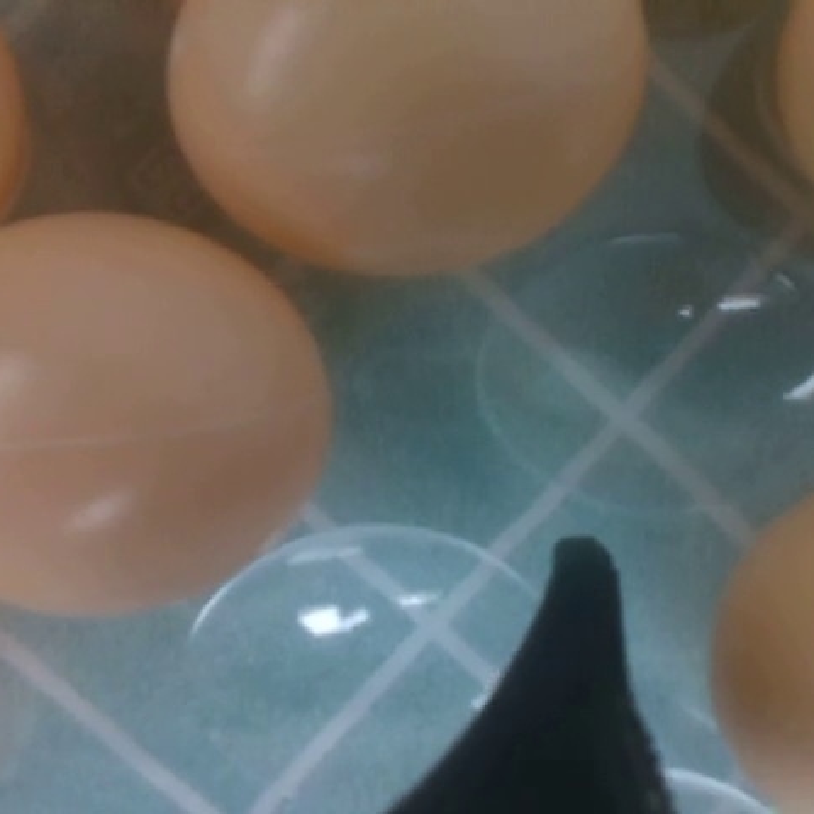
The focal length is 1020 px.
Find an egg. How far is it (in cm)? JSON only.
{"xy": [148, 385], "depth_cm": 10.9}
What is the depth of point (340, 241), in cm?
11.9
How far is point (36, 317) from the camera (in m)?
0.108
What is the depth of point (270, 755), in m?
0.148
